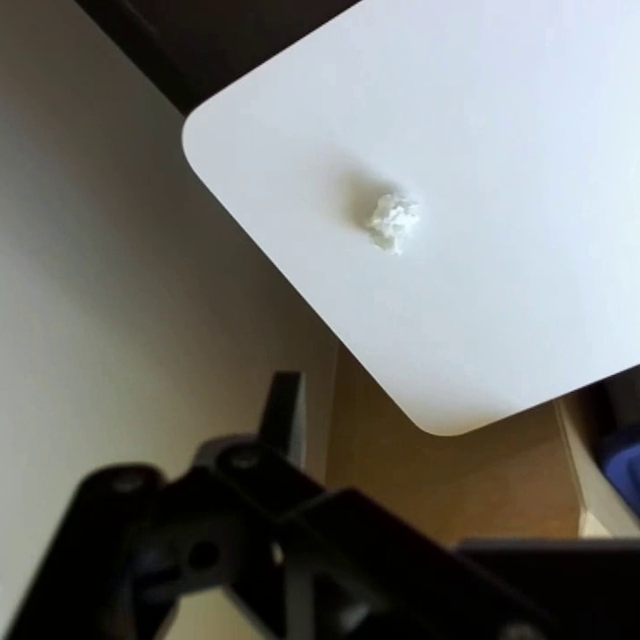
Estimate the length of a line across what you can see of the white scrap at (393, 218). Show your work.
Physical size ≈ 4.4 cm
Endpoints: (379, 247), (404, 197)
Apparent size = √((404 - 379)² + (247 - 197)²) = 56 px
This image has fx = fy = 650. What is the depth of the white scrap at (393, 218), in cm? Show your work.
Depth = focal length · physical size / apparent size = 650 · 4.4 / 56 = 51.1 cm
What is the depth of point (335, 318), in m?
0.584
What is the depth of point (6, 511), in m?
0.554
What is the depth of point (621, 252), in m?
0.534
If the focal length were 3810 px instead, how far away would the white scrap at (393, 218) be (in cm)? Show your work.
Depth = focal length · physical size / apparent size = 3810 · 4.4 / 56 = 299.4 cm
